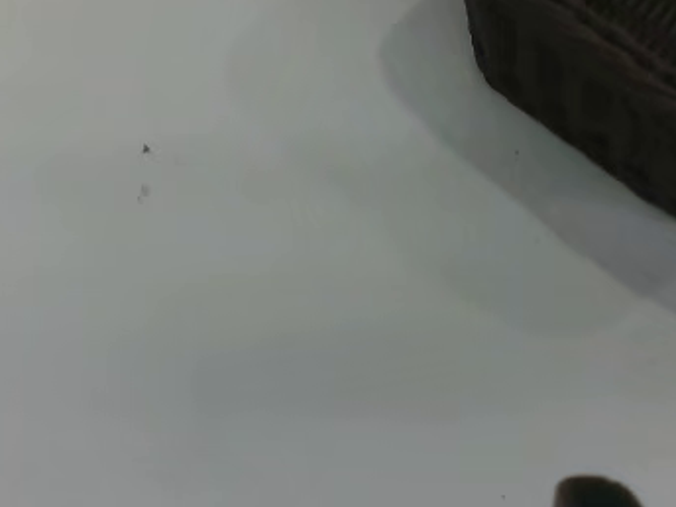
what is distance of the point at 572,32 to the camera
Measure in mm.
400

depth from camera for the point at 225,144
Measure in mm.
501

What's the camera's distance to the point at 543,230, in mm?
478

